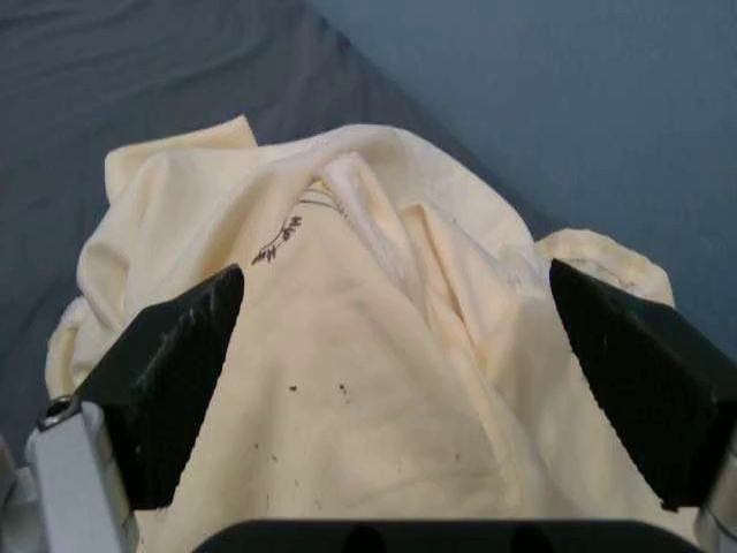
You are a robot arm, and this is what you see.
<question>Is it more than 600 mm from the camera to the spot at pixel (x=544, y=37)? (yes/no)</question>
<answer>No.</answer>
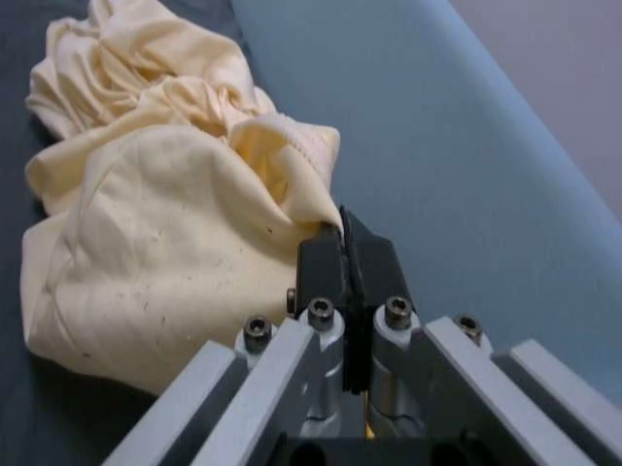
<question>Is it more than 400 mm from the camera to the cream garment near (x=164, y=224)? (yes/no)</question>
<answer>No.</answer>
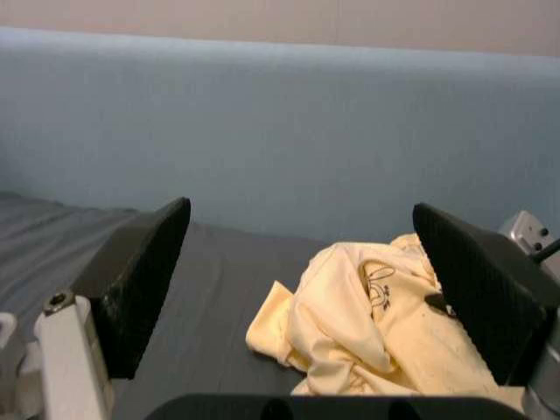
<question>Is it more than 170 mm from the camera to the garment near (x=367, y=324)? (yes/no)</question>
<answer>Yes.</answer>
